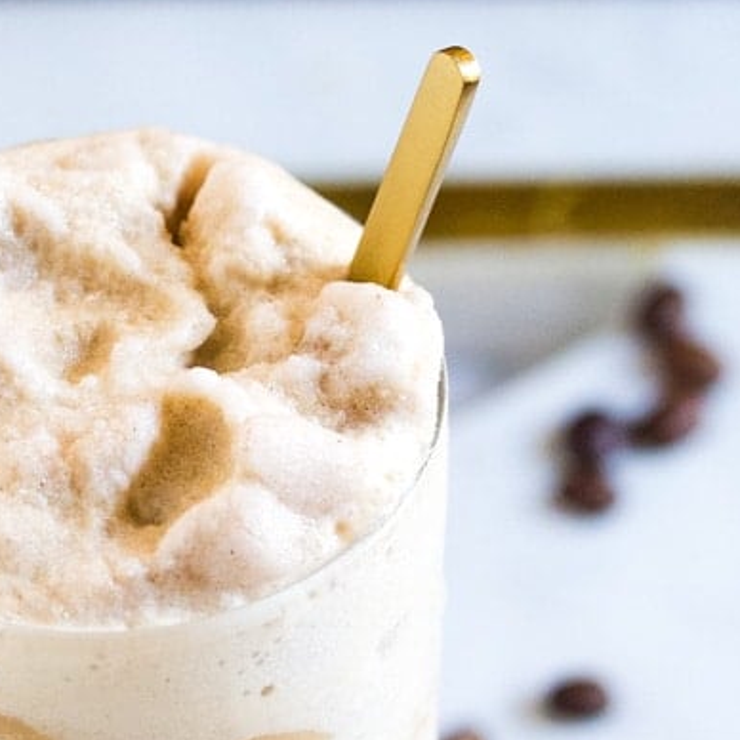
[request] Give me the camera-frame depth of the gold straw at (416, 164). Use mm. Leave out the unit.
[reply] 402
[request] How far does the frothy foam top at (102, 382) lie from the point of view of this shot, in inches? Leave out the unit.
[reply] 15.9
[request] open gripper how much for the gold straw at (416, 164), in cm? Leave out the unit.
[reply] 0.5
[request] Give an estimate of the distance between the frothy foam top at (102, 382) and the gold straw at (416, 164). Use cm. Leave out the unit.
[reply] 3.8
